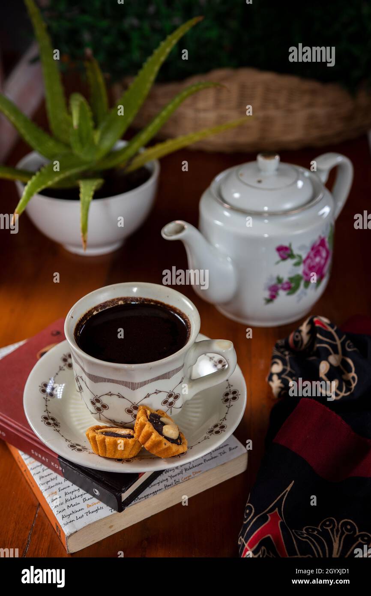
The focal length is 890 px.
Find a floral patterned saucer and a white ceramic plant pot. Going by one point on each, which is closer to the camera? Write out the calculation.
Floral patterned saucer: pixel (75, 416), depth ≈ 61.0 cm
White ceramic plant pot: pixel (99, 212), depth ≈ 80.7 cm
Depths: 61.0 < 80.7
Answer: floral patterned saucer
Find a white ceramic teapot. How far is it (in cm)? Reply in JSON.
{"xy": [267, 237], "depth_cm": 70.2}
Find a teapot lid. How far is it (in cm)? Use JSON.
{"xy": [266, 186], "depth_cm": 71.7}
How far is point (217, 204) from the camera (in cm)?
72.8
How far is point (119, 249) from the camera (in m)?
0.879
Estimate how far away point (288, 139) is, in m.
1.020
